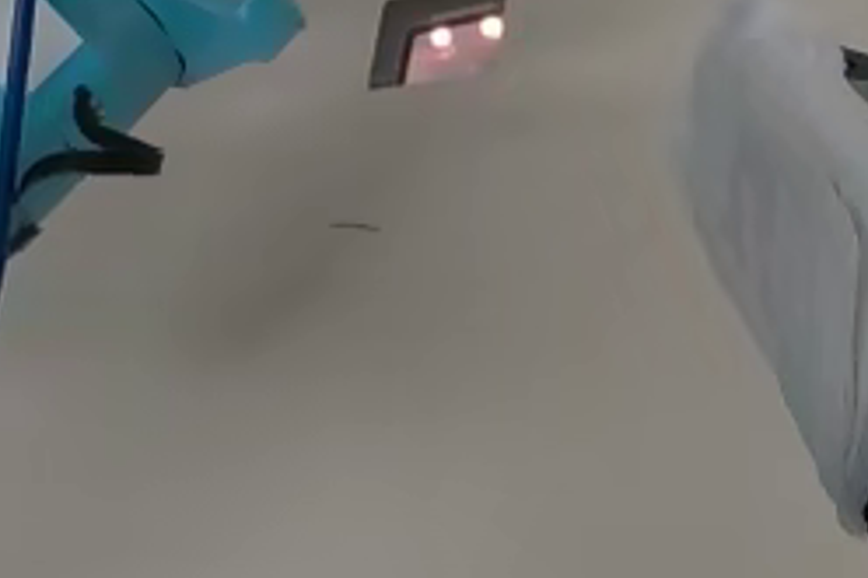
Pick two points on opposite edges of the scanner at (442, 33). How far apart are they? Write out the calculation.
Actual size ≈ 6.3 cm
Endpoints: (376, 46), (506, 22)
Size in pixels = √((506 − 376)² + (46 − 22)²) = 132 px
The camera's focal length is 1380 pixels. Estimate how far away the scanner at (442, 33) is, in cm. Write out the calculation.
Distance = focal length × actual size ÷ size in pixels = 1380 × 6.3 ÷ 132 = 65.9 cm
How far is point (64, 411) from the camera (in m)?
0.595
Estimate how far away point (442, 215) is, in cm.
55.8
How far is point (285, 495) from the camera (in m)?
0.519
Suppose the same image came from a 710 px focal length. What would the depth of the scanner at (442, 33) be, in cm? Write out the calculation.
Distance = focal length × actual size ÷ size in pixels = 710 × 6.3 ÷ 132 = 33.9 cm
